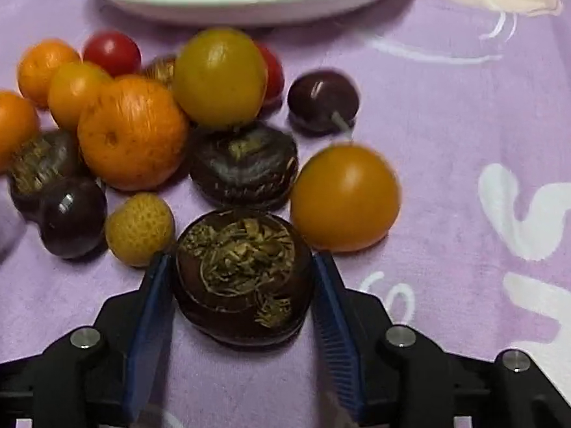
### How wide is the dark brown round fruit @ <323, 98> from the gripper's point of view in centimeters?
3.1

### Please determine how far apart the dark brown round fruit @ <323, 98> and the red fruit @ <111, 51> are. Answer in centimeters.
11.0

